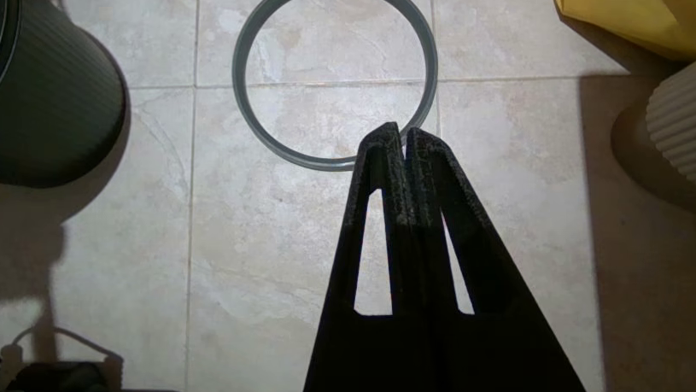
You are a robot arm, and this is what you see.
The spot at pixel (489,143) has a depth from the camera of 670 millimeters.
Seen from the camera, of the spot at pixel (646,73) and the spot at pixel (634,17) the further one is the spot at pixel (646,73).
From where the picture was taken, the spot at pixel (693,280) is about 642 millimeters away.
